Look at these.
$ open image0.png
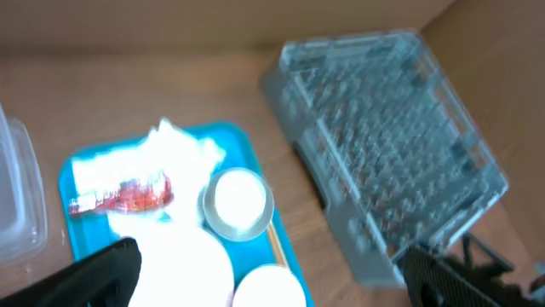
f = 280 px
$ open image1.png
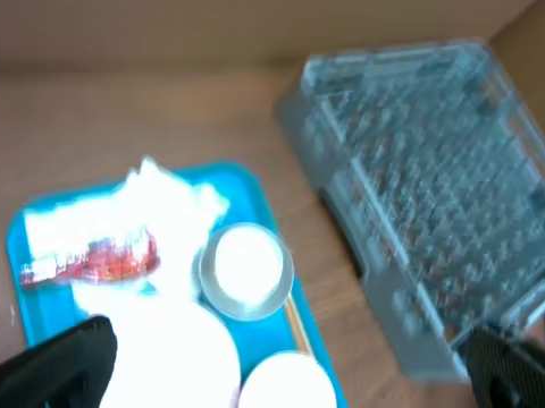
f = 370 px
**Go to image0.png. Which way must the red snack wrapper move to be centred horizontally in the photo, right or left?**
Right.

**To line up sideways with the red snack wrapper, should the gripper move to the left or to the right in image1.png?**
Left.

